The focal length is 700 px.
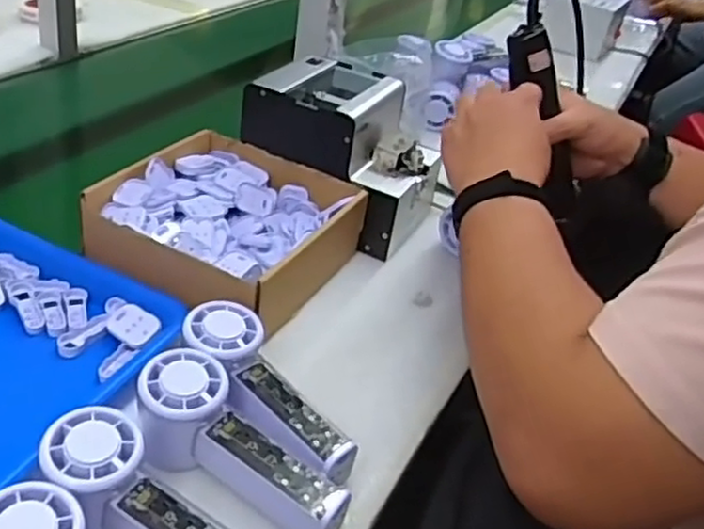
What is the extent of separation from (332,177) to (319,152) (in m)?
0.03

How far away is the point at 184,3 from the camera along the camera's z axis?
1.35 meters

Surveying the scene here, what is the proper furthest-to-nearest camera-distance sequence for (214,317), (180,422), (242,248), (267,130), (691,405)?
(267,130) > (242,248) > (214,317) > (180,422) > (691,405)

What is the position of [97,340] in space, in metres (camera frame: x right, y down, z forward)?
(-0.199, 0.058, 0.543)

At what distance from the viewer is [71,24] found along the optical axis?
101.2 cm

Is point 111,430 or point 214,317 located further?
point 214,317

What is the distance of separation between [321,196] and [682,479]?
425 mm

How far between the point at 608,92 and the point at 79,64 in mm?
1017

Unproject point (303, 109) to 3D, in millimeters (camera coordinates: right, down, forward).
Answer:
(-48, -152, 674)

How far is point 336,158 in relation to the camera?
0.68 meters

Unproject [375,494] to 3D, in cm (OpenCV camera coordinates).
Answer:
(1.4, 15.0, 48.6)

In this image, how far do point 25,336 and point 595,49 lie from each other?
4.179 feet

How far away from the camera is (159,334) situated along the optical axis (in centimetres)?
54.4

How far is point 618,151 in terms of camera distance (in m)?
0.73

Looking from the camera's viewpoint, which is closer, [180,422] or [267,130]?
[180,422]

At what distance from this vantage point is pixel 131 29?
1237 mm

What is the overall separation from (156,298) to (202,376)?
13.5cm

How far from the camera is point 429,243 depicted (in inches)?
29.27

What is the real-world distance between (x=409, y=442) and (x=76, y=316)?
27.9 centimetres

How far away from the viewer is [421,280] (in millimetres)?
693

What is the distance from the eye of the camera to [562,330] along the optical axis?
0.40 meters

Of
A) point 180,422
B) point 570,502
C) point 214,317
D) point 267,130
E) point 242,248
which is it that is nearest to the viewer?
point 570,502

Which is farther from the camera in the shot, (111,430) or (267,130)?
(267,130)
